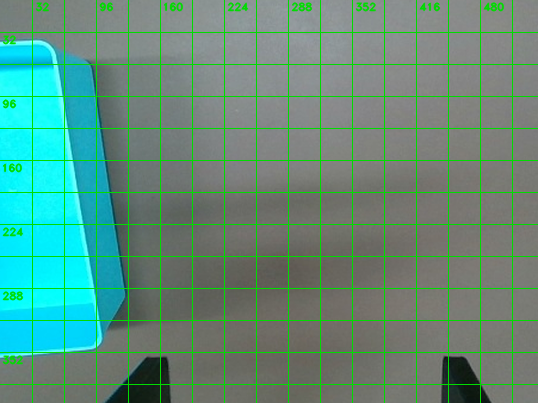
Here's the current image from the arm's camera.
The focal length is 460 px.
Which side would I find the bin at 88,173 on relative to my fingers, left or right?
left
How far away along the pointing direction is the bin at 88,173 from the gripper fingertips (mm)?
344 millimeters
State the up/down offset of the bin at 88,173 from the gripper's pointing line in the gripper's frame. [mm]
up: 50 millimeters
